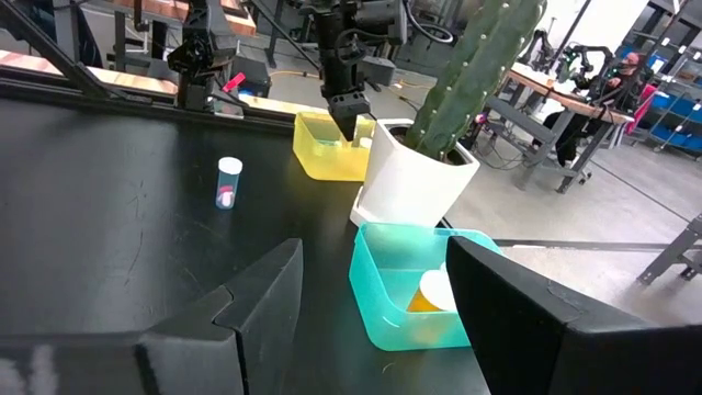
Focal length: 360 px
the teal bin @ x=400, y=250 lateral side relative to the gripper:
right
the white cap @ x=230, y=164 distance (gripper tips) (inches):
13.9
